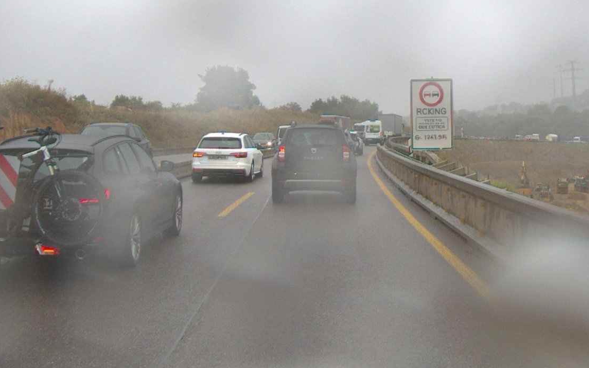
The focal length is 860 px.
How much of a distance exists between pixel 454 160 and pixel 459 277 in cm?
325

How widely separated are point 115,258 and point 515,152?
18353 millimetres

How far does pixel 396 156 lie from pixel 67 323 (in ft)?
59.5

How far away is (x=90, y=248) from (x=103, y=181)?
2.29 feet

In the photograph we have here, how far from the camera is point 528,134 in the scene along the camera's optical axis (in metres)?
24.6

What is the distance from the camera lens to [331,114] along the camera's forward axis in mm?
25328

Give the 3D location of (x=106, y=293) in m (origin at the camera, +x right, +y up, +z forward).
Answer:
(-1.73, -0.96, 8.07)

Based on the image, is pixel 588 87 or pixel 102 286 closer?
pixel 102 286

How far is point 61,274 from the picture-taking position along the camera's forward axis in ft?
26.1

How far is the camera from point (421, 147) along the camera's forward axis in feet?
82.5

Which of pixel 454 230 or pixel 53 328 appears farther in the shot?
pixel 454 230

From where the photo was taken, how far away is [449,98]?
2503 centimetres

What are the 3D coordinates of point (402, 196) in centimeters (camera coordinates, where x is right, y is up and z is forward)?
(321, -36, 2528)

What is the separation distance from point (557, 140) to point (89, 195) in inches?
740

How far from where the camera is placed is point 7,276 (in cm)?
785

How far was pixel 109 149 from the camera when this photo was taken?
8.25 meters

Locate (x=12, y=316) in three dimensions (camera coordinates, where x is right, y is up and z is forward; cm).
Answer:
(-249, -111, 778)

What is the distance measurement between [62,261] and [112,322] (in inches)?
28.1

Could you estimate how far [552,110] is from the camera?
79.9ft

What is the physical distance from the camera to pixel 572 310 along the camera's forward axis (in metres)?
6.95
